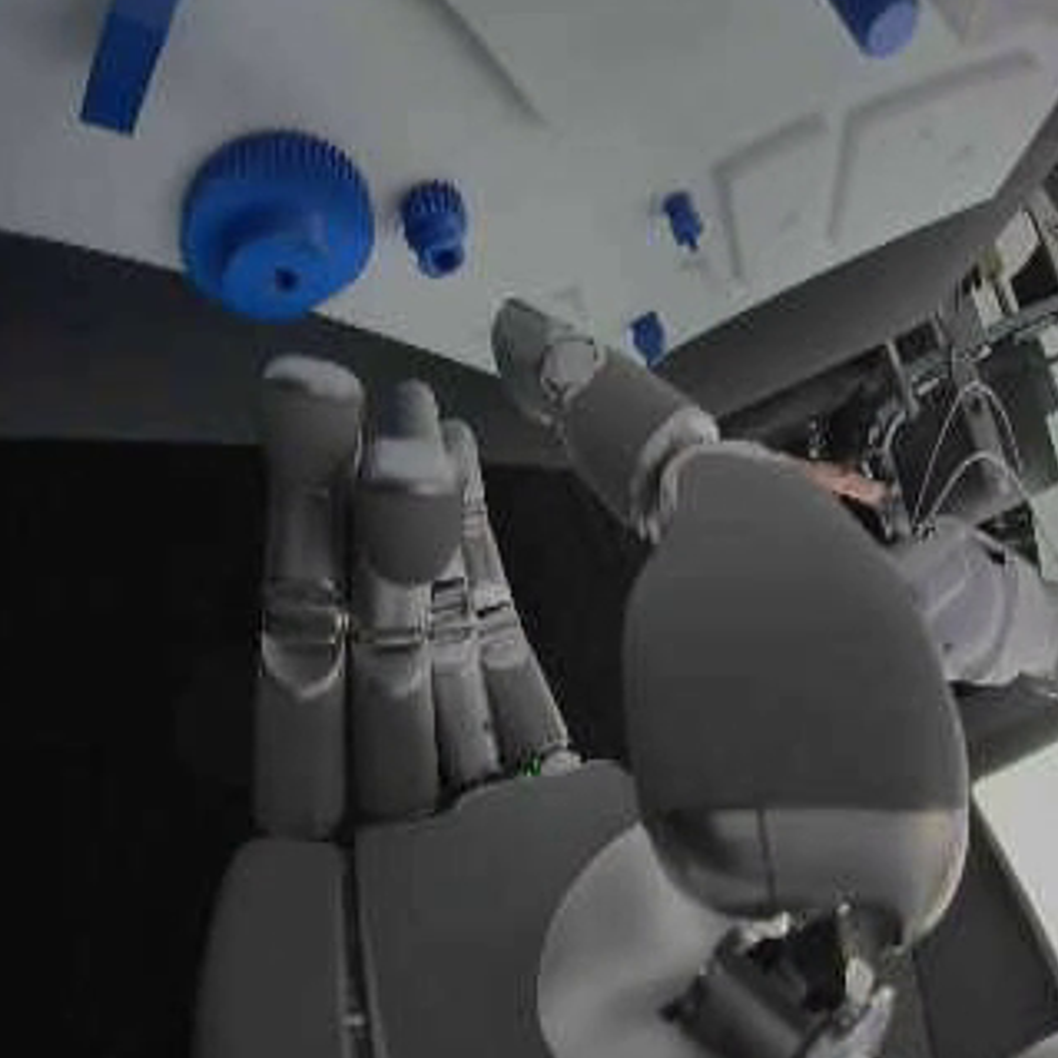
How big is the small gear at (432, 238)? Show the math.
Actual size ≈ 2.7 cm
Endpoints: (432, 180), (432, 276)
Size in pixels = 276 - 180 = 96 px
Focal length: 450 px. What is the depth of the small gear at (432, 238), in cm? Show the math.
Depth = focal length * actual size / size in pixels = 450 * 2.7 / 96 = 12.7 cm
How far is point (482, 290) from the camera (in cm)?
19.7
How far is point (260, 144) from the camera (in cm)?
8.4
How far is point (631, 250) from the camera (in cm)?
20.7
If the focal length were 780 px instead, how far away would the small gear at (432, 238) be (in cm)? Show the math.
Depth = focal length * actual size / size in pixels = 780 * 2.7 / 96 = 21.9 cm
